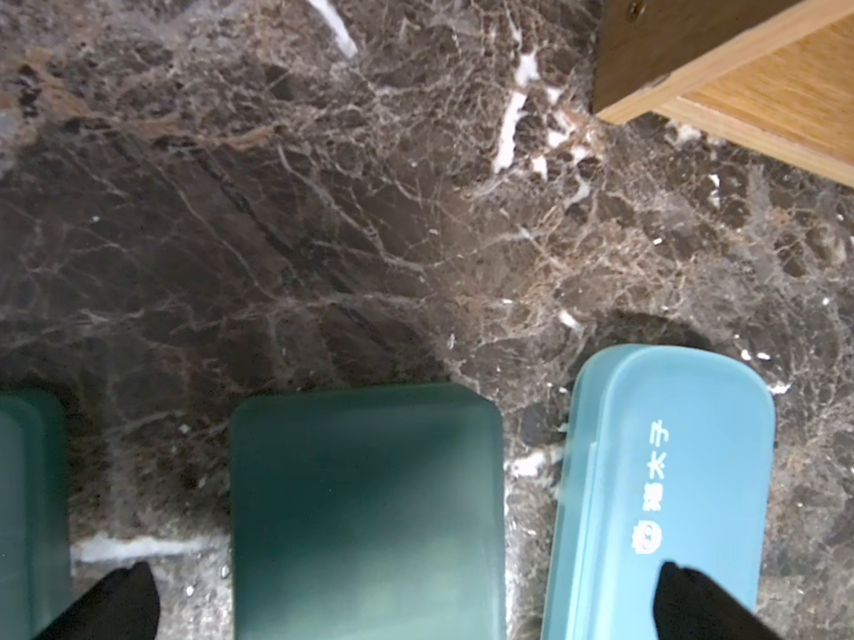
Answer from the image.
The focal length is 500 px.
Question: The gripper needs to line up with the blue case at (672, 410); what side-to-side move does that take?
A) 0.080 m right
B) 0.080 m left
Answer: A

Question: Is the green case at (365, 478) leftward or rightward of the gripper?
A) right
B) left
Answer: B

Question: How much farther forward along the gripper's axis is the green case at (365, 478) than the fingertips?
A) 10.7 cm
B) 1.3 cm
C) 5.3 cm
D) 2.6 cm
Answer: D

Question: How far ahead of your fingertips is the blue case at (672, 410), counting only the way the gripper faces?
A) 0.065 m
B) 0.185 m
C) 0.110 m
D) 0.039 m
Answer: A

